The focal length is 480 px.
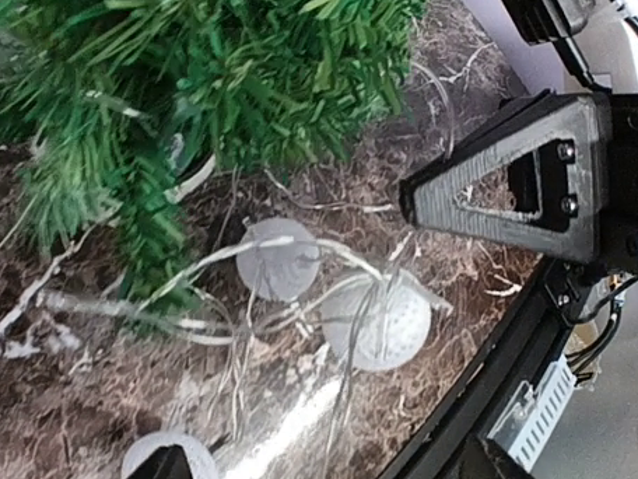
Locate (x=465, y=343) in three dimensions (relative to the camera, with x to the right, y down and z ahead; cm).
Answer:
(12.2, 8.8, 38.4)

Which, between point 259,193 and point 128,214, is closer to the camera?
point 128,214

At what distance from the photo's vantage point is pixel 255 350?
293 mm

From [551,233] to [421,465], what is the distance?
0.229 m

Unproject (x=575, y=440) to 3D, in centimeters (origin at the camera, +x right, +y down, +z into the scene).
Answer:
(26.5, 21.1, 42.1)

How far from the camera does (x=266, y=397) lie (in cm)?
28.7

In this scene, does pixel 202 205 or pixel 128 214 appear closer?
pixel 128 214

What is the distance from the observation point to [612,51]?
0.162 meters

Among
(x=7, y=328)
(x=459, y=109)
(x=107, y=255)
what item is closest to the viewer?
(x=7, y=328)

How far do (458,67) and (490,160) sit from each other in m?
0.401

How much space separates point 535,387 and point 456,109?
29.3 centimetres

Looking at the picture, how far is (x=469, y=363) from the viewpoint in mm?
382

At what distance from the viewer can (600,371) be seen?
0.476 meters

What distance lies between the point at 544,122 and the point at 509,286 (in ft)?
1.008

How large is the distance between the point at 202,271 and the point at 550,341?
356 millimetres

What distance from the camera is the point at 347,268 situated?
0.348 m

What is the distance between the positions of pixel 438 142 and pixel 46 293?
36.2 centimetres

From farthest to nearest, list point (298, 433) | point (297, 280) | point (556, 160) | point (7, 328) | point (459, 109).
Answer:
point (459, 109) > point (297, 280) > point (298, 433) > point (7, 328) > point (556, 160)

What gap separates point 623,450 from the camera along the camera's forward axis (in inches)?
18.26

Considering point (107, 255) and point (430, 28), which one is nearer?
point (107, 255)

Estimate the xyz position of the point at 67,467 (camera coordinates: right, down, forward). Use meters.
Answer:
(-0.134, 0.124, 0.215)

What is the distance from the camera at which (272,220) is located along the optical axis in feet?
1.077

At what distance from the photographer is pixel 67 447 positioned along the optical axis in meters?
0.219
